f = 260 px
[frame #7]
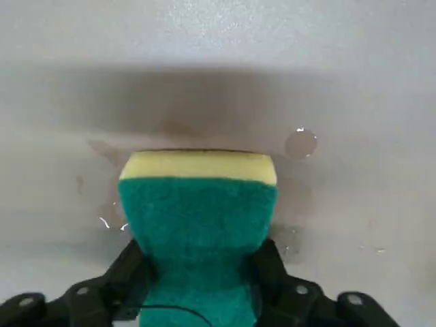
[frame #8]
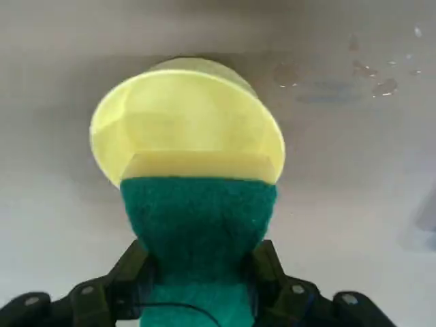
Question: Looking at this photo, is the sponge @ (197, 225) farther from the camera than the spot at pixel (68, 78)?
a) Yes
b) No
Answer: b)

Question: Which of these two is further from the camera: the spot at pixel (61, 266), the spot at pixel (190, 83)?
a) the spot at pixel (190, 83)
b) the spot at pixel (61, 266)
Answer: b)

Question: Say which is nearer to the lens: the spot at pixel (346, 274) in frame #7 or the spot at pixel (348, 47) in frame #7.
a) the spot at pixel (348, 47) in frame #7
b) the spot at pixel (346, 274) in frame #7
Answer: a)

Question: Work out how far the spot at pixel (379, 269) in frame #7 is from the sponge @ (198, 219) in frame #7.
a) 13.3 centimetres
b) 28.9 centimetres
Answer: a)

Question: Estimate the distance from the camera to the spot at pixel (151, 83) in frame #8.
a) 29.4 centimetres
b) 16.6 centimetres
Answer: b)

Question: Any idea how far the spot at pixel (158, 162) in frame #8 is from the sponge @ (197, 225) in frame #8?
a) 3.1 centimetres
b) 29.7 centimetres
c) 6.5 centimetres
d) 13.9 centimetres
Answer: a)

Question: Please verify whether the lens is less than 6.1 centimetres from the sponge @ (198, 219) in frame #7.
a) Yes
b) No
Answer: b)

